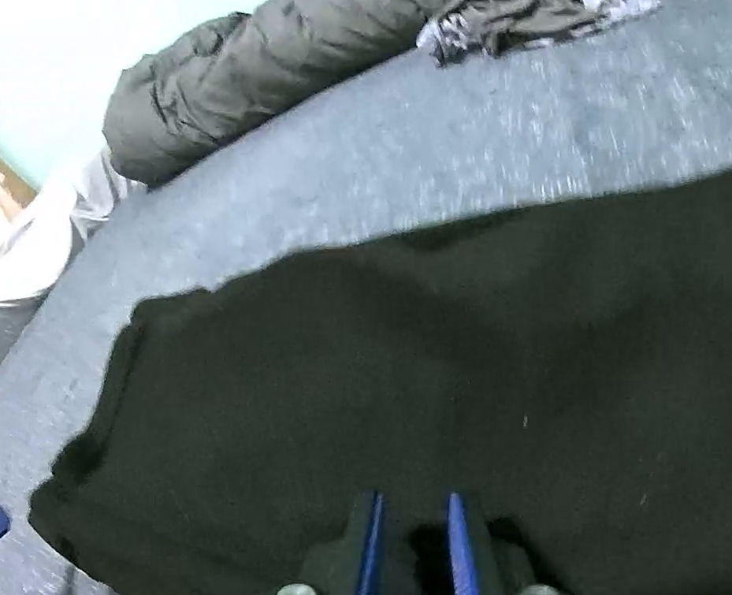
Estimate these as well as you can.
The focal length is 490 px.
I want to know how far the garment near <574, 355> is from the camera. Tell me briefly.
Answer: Depth: 13 cm.
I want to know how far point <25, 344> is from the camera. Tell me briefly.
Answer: Depth: 72 cm.
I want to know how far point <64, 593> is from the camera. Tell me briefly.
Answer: Depth: 23 cm.
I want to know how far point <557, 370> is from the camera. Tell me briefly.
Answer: Depth: 13 cm.
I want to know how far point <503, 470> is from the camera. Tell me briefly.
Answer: Depth: 12 cm.
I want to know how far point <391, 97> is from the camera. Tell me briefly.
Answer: Depth: 51 cm.
